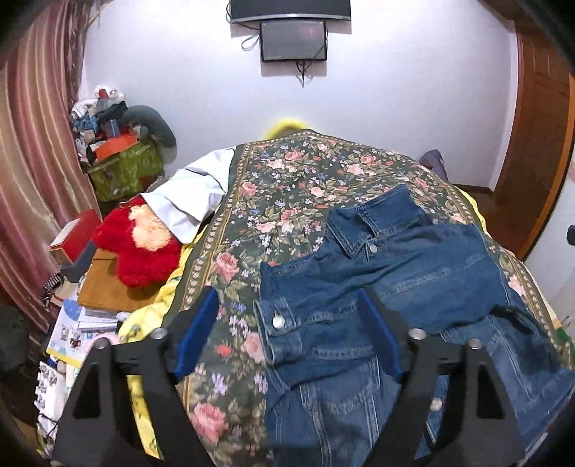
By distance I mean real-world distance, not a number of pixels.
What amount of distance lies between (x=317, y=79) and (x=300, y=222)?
1.202 m

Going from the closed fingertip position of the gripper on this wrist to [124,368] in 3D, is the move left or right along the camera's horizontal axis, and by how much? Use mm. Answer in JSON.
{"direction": "left", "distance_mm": 65}

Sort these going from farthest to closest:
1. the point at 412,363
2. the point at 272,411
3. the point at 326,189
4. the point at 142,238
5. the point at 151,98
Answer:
1. the point at 151,98
2. the point at 326,189
3. the point at 142,238
4. the point at 272,411
5. the point at 412,363

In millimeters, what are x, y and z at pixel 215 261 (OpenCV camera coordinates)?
(-138, 57, 400)

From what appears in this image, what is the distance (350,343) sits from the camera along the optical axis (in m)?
0.285

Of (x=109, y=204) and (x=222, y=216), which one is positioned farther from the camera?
(x=109, y=204)

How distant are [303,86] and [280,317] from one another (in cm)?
141.1

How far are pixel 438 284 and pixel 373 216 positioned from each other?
0.589 feet

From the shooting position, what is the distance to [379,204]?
0.403m

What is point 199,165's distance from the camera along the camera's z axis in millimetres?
725

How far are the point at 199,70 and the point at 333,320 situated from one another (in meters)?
1.579

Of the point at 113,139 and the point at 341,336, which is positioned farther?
the point at 113,139

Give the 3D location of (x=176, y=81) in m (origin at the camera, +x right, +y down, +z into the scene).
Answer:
(-0.766, -1.033, 1.116)

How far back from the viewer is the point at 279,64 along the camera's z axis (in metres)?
1.113

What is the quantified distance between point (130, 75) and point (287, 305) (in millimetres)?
1855

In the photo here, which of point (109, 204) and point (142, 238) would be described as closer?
point (142, 238)

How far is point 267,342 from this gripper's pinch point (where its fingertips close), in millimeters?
176

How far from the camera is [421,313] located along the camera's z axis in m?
0.274

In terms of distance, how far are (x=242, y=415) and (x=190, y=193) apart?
1.822 feet

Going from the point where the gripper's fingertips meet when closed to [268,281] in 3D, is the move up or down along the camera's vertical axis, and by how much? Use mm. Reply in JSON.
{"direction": "down", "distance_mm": 44}

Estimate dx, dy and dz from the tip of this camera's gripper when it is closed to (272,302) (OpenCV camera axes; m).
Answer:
(-0.023, 0.066, 0.172)

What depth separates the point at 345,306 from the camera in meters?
0.327

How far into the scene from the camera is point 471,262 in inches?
11.75

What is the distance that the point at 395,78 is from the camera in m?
1.119

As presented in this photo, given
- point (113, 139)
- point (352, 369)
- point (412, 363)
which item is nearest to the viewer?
point (412, 363)

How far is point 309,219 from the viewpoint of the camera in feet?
1.563

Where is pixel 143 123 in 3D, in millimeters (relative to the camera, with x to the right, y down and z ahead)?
(-961, -718, 1106)
